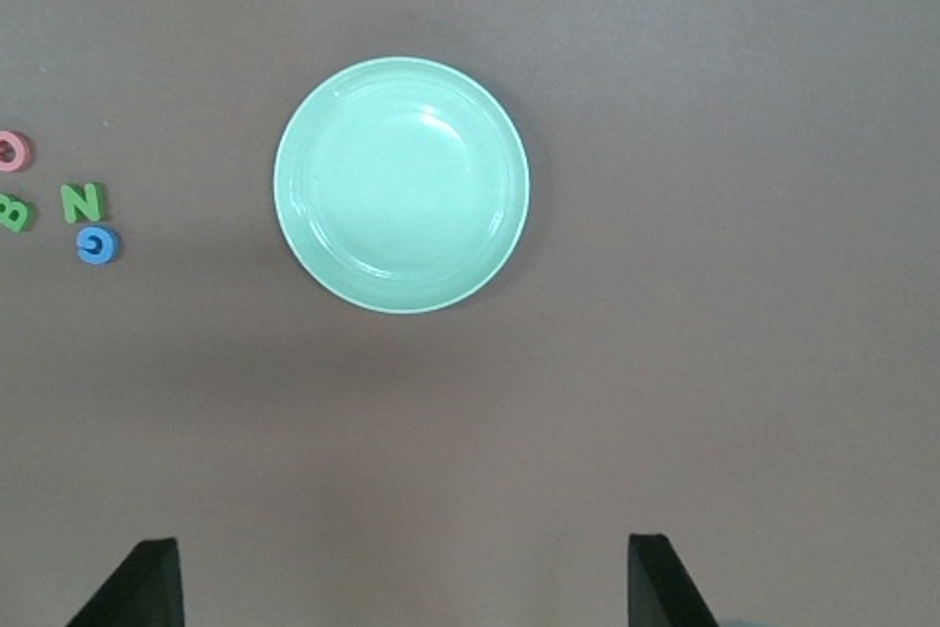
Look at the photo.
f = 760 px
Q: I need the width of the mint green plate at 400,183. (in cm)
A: 19.6
